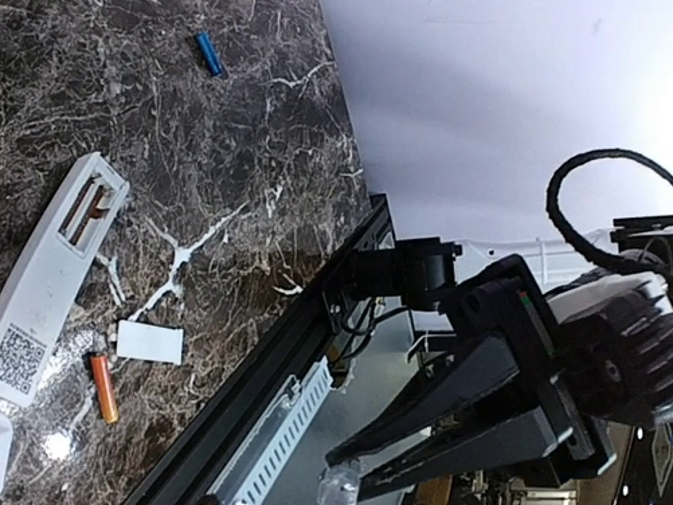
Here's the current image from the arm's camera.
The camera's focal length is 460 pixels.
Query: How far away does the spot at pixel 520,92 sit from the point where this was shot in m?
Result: 0.638 m
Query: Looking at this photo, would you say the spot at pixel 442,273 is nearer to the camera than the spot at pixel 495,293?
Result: nope
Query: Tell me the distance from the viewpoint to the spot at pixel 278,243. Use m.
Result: 0.464 m
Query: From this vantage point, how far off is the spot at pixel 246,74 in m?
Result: 0.428 m
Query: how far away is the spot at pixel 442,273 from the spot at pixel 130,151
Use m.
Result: 0.364 m
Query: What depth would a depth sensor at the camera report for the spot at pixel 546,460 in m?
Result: 0.168 m
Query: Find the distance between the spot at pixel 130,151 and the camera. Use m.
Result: 0.294 m
